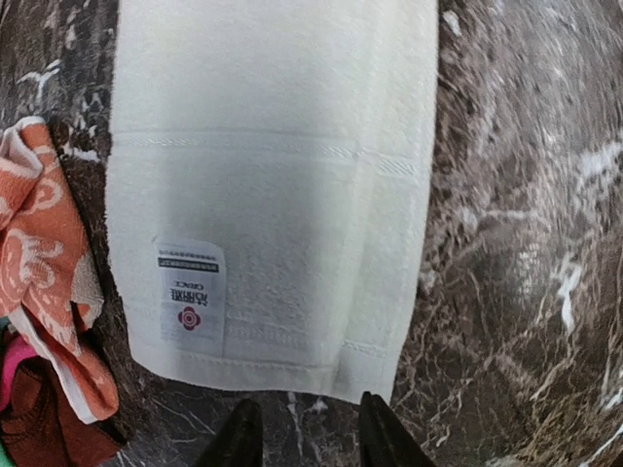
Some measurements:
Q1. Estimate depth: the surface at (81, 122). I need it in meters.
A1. 0.15 m

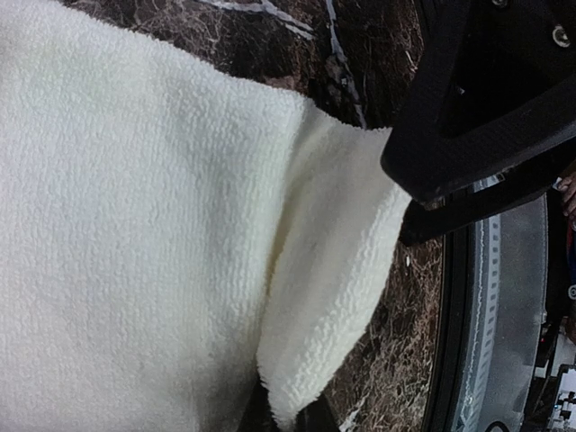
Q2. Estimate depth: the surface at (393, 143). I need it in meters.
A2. 0.07 m

